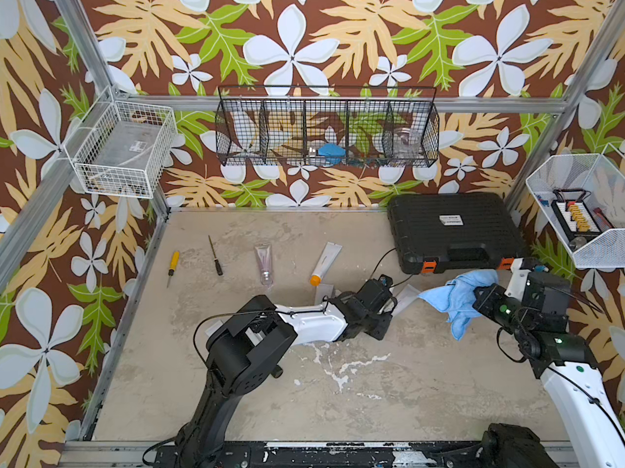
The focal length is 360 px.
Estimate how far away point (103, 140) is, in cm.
87.6
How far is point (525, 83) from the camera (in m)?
0.93
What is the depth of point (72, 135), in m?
0.81
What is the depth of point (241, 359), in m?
0.52
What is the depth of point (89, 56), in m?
0.84
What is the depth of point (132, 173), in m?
0.77
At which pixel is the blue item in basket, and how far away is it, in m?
(332, 152), 0.963 m
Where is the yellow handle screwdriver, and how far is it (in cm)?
(175, 257), 109.5 cm
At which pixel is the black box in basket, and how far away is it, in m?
(573, 214), 0.846 m
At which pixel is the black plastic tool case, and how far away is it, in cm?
(438, 232), 110.2 cm
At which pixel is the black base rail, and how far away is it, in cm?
(462, 462), 75.7 cm
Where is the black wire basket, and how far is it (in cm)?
(264, 126), 99.4 cm
